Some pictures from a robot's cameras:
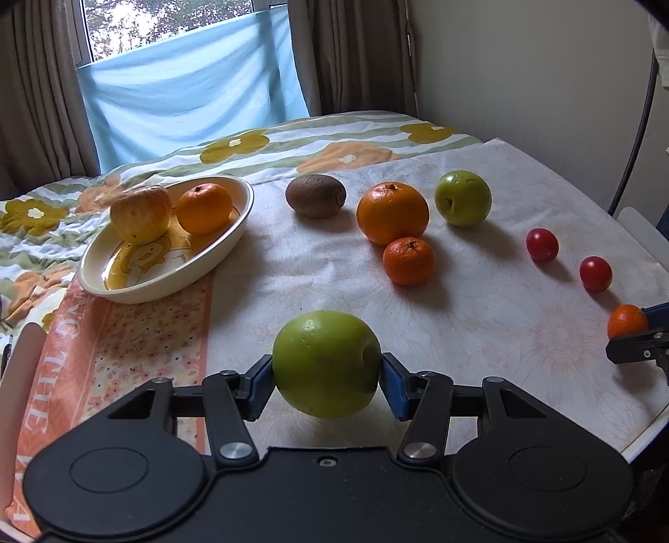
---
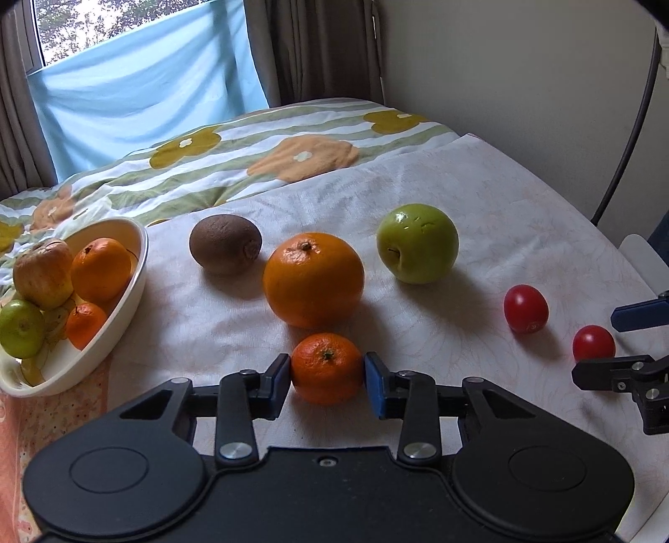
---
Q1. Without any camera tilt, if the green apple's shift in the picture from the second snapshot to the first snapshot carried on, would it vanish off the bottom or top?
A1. Bottom.

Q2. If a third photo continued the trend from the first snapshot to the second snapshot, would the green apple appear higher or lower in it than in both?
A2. Higher.

